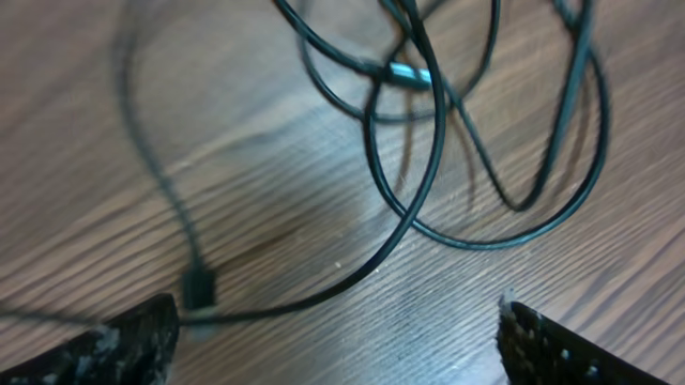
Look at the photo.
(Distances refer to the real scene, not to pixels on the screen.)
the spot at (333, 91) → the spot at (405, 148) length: 5 cm.
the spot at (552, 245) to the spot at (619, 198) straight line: 4 cm.
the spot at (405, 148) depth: 17 cm.
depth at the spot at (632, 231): 18 cm.
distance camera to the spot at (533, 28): 18 cm.
